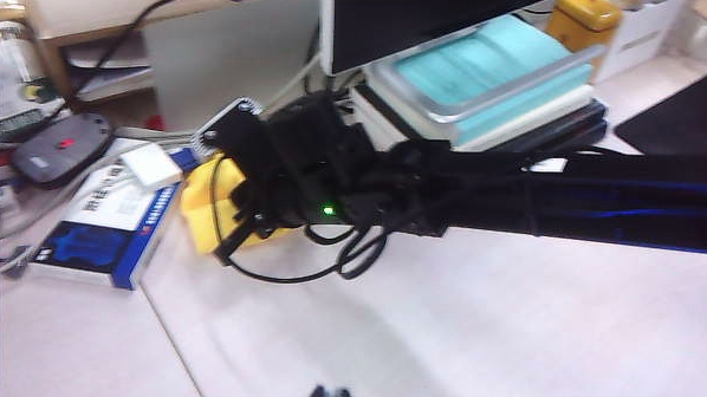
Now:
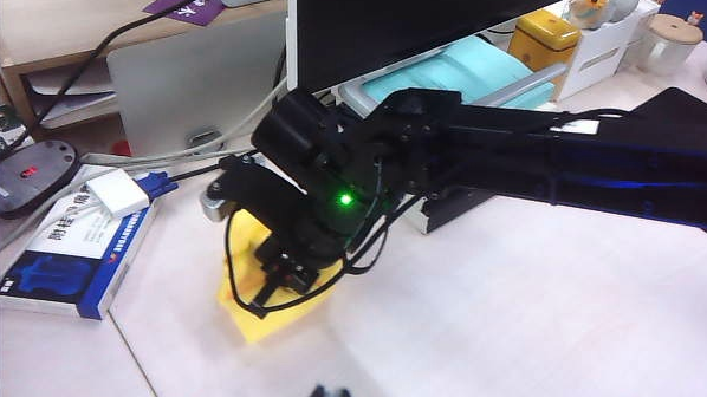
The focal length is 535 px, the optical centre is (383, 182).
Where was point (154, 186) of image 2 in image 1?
[187, 160]
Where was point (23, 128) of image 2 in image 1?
[60, 100]
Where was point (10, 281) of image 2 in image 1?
[46, 250]
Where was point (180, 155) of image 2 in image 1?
hidden
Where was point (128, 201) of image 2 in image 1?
[161, 175]
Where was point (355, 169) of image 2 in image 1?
moved
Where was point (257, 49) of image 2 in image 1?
[289, 25]
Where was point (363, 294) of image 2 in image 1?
[390, 275]
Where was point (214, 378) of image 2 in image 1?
[242, 351]
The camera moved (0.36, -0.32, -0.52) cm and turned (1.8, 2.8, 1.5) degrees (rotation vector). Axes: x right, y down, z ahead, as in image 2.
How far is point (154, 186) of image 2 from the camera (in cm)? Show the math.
Same point in image 1: (187, 160)
Lens distortion: small
Corrected for the turn = (187, 160) rotated by (-1.8, -2.8, -1.5) degrees = (157, 182)
Parallax in y = 182 - 186 = -4 px, too small to triangulate
Depth ≈ 59.8 cm
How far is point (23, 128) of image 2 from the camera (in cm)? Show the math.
Same point in image 1: (60, 100)
Lens distortion: small
Corrected for the turn = (60, 100) rotated by (-1.8, -2.8, -1.5) degrees = (23, 124)
Parallax in y = 124 - 128 = -4 px, too small to triangulate
Depth ≈ 60.4 cm
